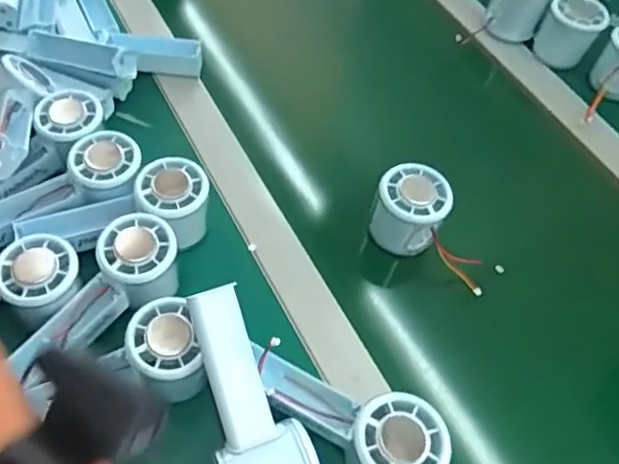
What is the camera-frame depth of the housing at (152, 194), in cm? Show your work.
Edge pixels: (14, 225), (206, 223)
True size parallel to the image plane ~ 15.1 cm
Apparent size = sqrt((206 - 14)**2 + (225 - 223)**2) = 192 px
Focal length ~ 620 px
Distance = focal length * true size / apparent size = 620 * 15.1 / 192 = 48.8 cm
